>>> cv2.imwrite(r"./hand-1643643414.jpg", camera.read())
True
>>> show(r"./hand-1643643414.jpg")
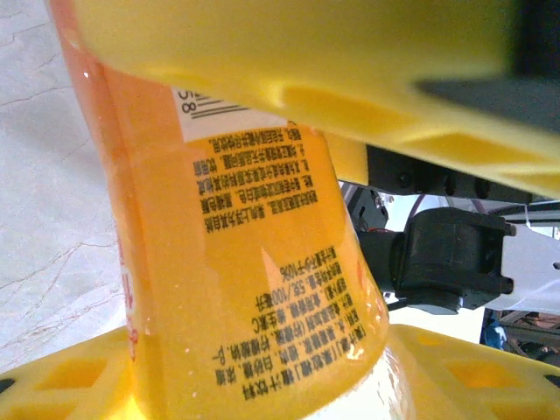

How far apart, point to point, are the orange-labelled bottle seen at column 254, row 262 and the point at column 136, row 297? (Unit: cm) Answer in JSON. {"estimate_cm": 2.2}
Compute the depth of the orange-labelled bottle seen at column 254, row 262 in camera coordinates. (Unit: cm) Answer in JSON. {"estimate_cm": 5.9}
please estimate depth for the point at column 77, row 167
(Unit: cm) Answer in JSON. {"estimate_cm": 19.4}
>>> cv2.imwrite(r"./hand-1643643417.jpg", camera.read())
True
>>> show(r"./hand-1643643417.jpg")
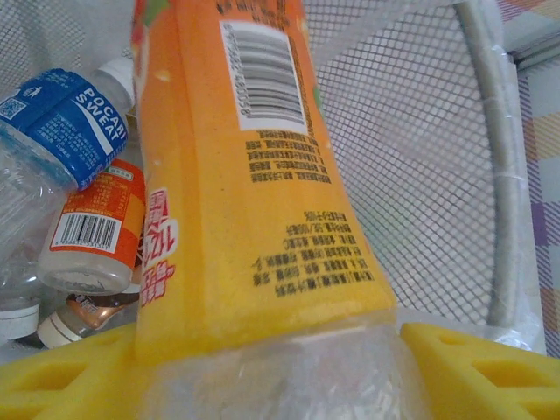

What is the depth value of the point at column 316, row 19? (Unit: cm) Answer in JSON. {"estimate_cm": 16.2}
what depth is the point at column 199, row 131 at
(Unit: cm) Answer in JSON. {"estimate_cm": 7.4}
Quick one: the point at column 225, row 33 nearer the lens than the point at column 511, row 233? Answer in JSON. {"estimate": true}
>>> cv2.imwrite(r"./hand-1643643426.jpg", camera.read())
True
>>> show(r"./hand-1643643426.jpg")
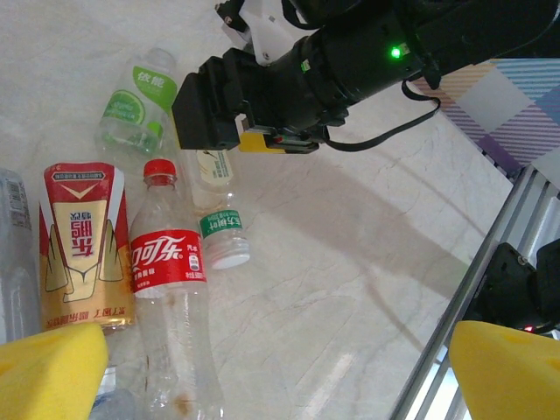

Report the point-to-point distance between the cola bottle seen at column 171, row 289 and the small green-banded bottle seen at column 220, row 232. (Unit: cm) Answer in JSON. {"estimate_cm": 7.2}
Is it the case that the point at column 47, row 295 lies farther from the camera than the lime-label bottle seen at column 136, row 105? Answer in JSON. {"estimate": false}
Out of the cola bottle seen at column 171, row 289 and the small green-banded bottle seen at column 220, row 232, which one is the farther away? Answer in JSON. {"estimate": "small green-banded bottle"}
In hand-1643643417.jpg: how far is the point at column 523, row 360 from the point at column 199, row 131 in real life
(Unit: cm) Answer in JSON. {"estimate_cm": 8.2}
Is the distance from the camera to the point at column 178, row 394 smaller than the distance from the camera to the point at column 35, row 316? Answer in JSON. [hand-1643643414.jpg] {"estimate": true}
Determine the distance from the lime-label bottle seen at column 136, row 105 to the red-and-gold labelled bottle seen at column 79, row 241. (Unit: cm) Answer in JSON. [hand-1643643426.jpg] {"estimate_cm": 14.6}
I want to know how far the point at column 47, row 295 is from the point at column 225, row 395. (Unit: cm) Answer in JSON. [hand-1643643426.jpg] {"estimate_cm": 17.1}
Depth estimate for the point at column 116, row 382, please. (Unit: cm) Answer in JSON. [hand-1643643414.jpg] {"estimate_cm": 6.2}
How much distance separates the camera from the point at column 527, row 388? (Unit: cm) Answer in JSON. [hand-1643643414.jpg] {"estimate_cm": 5.9}
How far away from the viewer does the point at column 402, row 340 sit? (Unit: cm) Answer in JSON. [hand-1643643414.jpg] {"estimate_cm": 7.9}
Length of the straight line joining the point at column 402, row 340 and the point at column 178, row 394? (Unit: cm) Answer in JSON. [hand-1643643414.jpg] {"estimate_cm": 5.1}
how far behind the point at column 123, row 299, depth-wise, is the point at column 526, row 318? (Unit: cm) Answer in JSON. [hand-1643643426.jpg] {"estimate_cm": 13.5}
